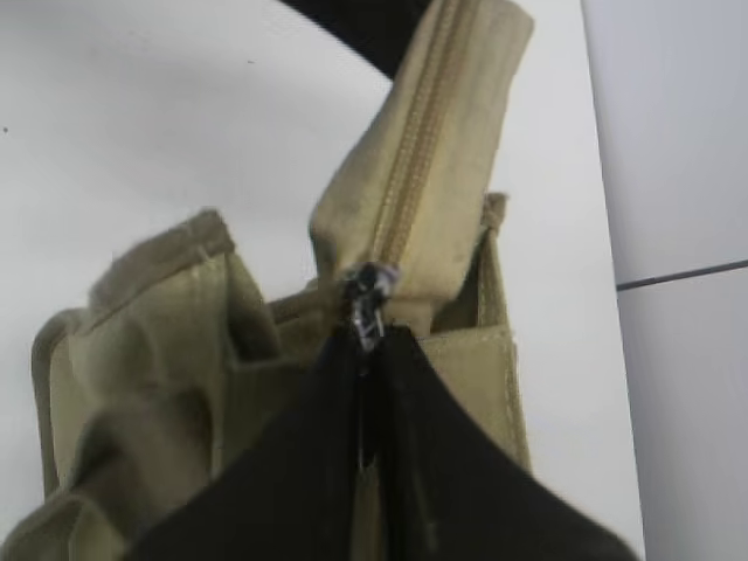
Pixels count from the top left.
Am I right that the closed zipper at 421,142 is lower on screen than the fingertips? no
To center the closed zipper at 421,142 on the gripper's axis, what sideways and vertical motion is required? right 0.4 inches, up 1.9 inches
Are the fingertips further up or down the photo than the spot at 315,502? up
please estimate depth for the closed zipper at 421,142 ~4.4 inches
